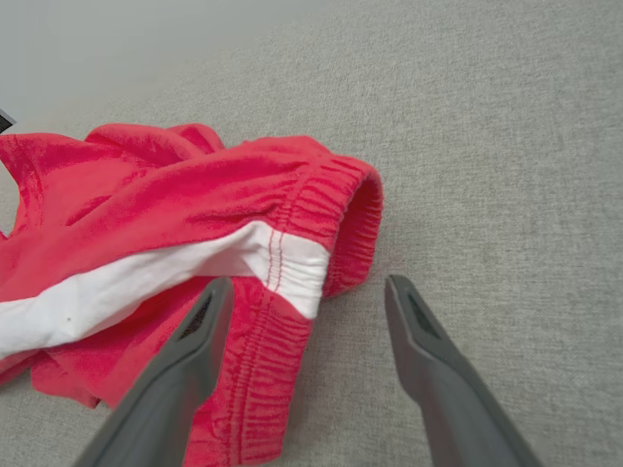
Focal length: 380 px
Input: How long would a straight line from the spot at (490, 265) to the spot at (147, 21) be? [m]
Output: Around 0.74 m
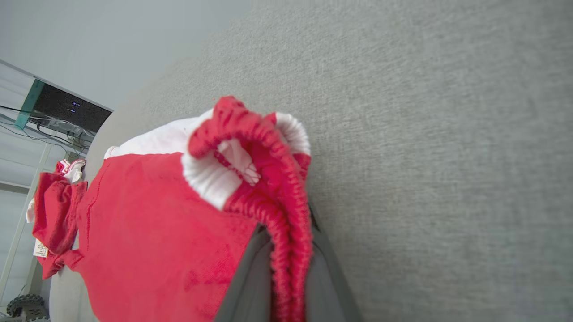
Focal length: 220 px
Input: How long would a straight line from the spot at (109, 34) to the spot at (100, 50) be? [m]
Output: Around 0.08 m
